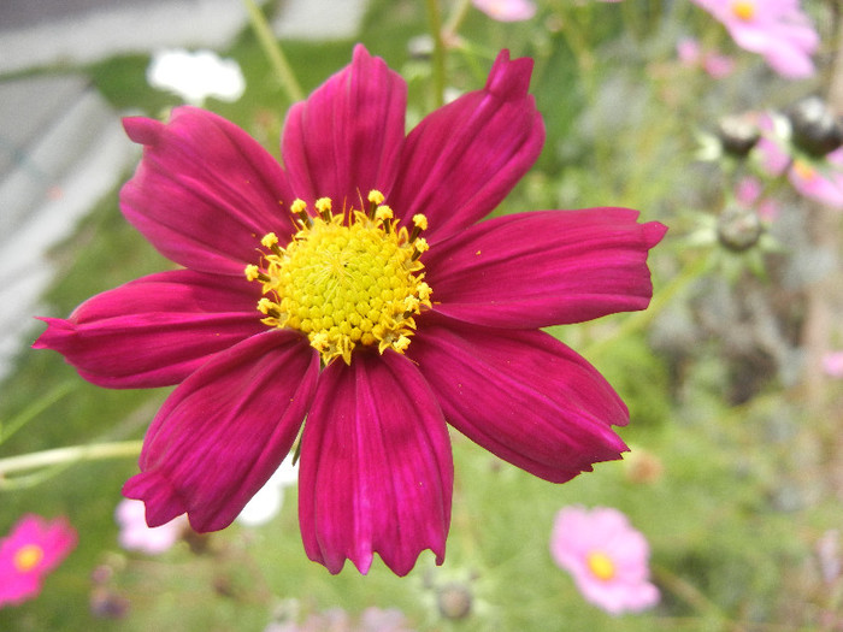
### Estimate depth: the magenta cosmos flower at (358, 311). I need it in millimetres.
Around 96 millimetres.

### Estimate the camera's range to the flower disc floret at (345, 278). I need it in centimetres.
That's 10 centimetres.

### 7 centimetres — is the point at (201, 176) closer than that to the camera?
nope

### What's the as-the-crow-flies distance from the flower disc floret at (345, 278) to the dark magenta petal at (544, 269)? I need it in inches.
Around 1 inch, point to point.

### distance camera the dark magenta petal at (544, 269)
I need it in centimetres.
Estimated at 9 centimetres.

